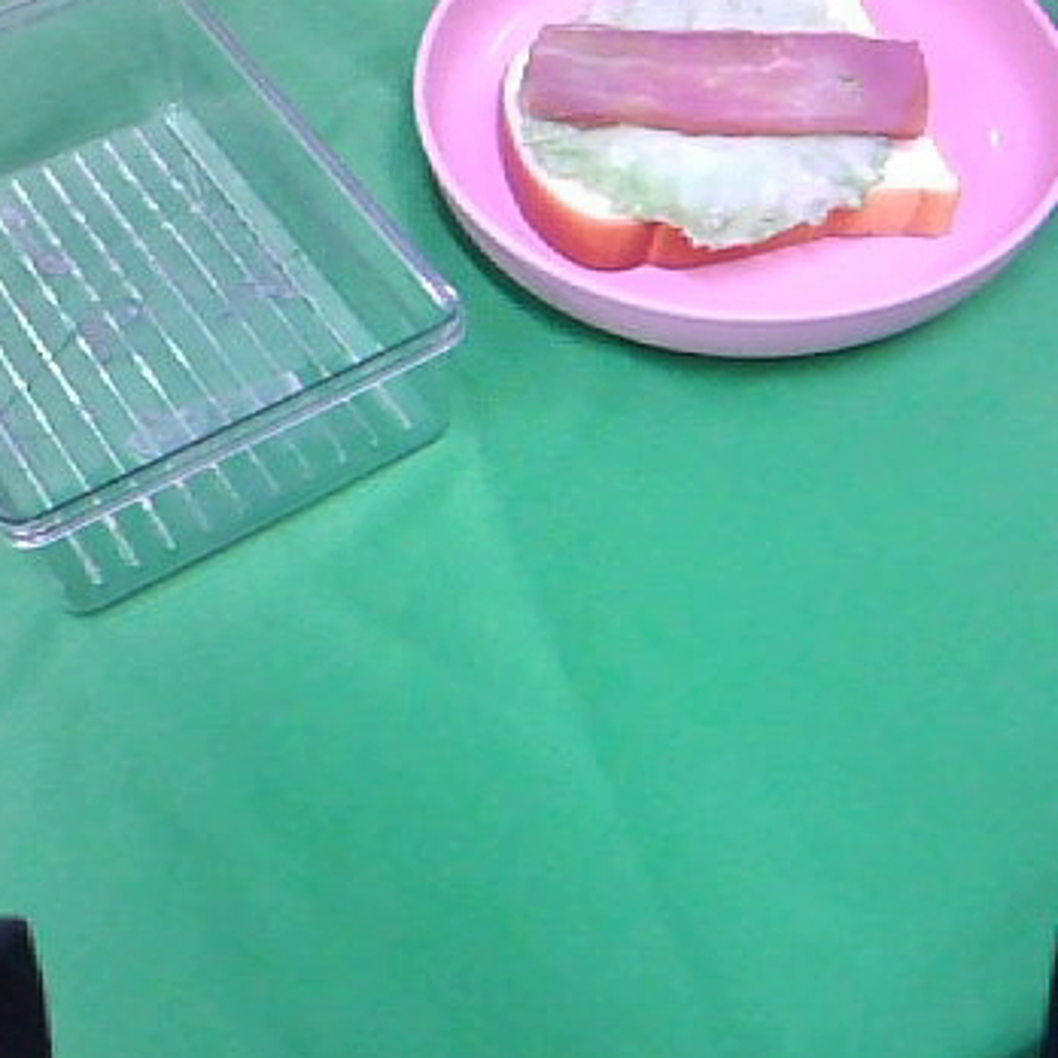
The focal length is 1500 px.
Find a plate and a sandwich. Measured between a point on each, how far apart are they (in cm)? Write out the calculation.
Plate: at (828, 293), depth: about 46.6 cm
Sandwich: at (706, 123), depth: about 46.9 cm
Difference in the image plane: about 6.5 cm
Depth difference = 46.9 - 46.6 = 0.3 cm
Distance = sqrt(difference in the image plane^2 + depth difference^2) = sqrt(6.5^2 + 0.3^2) = 6.5 cm
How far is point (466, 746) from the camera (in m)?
0.390
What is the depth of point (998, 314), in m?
0.468
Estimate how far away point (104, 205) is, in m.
0.492
